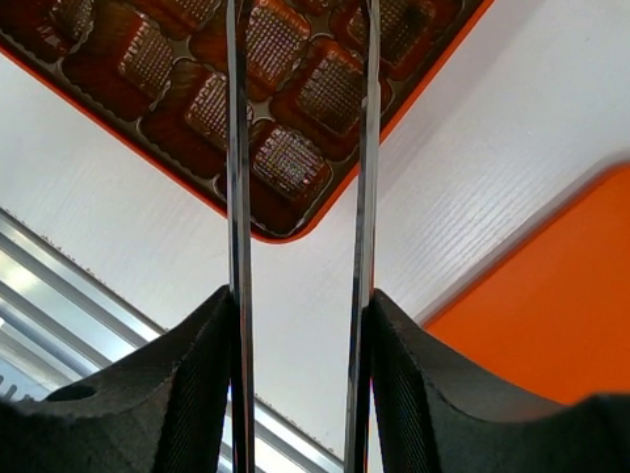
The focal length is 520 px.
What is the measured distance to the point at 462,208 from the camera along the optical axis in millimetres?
275

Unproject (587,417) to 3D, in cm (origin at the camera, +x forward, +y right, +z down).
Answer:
(3.6, 1.9, 1.3)

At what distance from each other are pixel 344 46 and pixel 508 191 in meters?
0.112

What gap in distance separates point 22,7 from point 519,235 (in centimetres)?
27.2

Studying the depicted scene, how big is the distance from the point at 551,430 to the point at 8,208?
13.21 inches

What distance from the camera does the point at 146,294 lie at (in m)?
0.314

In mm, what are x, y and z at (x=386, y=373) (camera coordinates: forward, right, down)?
(103, 14, 27)

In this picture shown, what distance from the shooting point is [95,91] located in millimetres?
232

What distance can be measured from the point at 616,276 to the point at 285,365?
19.4cm

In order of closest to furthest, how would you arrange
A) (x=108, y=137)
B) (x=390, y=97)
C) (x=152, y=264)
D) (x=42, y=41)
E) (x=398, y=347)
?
(x=398, y=347) < (x=390, y=97) < (x=42, y=41) < (x=108, y=137) < (x=152, y=264)

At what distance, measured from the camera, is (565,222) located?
0.873 ft

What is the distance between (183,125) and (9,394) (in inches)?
9.47

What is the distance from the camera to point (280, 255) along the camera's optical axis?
295 millimetres

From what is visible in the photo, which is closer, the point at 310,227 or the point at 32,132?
the point at 310,227

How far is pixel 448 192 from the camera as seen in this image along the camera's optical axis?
0.895 feet

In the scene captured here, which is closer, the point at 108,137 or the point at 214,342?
the point at 214,342

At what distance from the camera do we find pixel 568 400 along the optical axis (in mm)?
299

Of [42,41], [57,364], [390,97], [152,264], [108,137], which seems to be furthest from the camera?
[57,364]

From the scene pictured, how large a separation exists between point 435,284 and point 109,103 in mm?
192

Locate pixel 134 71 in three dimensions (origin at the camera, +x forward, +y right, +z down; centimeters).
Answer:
(25.7, -9.1, -8.3)

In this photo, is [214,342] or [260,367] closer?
[214,342]

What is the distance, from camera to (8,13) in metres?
0.231

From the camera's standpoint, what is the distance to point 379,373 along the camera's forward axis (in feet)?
0.367
